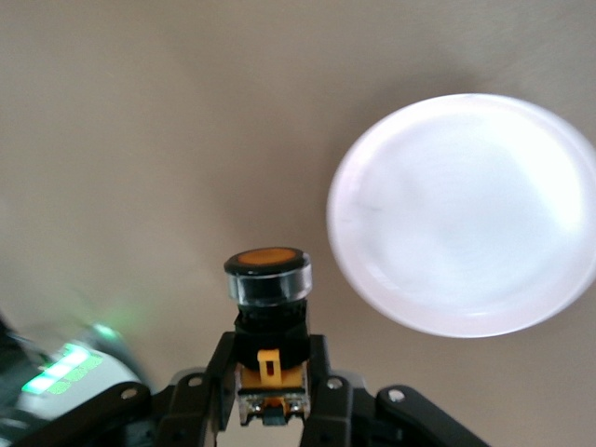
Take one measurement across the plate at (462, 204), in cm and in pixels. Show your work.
Real span ≈ 17.9 cm
Edge pixels: (461, 95), (461, 336)
Span in the image = 336 − 95 = 241 px
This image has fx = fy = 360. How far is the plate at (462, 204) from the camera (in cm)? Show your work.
Distance from the camera = focal length × real span ÷ span in the image = 360 × 17.9 ÷ 241 = 26.7 cm
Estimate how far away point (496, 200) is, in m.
0.251
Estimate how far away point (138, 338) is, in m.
0.487
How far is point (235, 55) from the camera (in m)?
0.300
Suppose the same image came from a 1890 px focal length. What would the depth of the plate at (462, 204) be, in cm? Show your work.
Distance from the camera = focal length × real span ÷ span in the image = 1890 × 17.9 ÷ 241 = 140.4 cm
